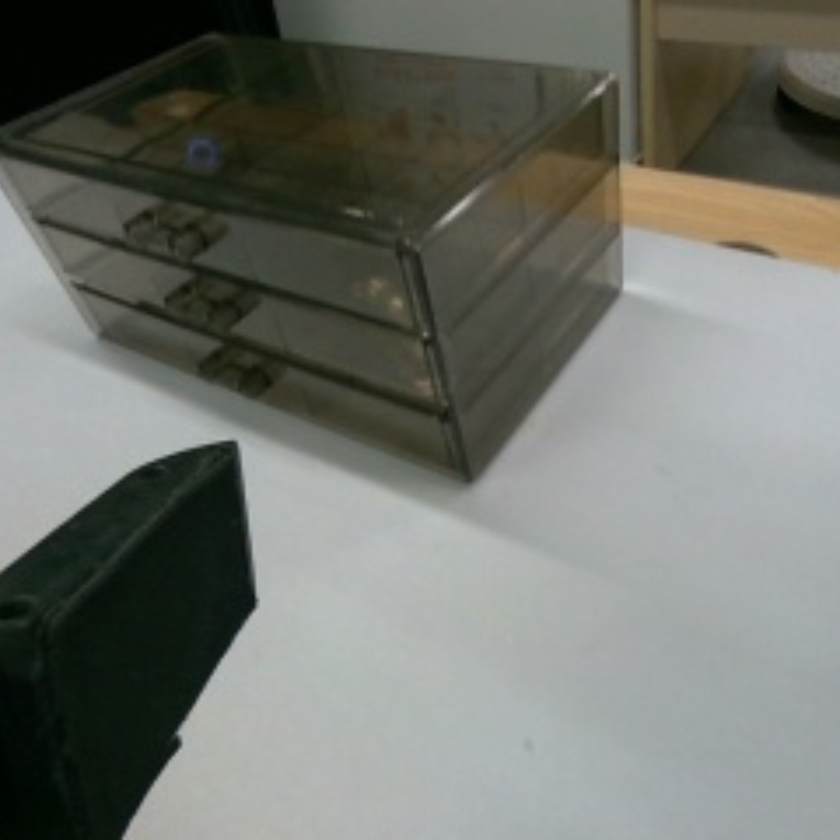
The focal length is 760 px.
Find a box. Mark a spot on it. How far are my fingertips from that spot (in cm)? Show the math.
Where the fingertips would meet: at (584, 464), depth ≈ 11.2 cm
Box: at (320, 218), depth ≈ 23.3 cm
Forward = object depth - fingertip depth = 23.3 - 11.2 = 12.1 cm
Right of the fingertips ≈ -7.1 cm
Down from the fingertips ≈ -6.8 cm
Distance = sqrt(forward^2 + right^2 + down^2) = sqrt(12.1^2 + (-7.1)^2 + (-6.8)^2) = 15.6 cm
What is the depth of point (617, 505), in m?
0.27
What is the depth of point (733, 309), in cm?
34.3
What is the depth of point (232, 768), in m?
0.22
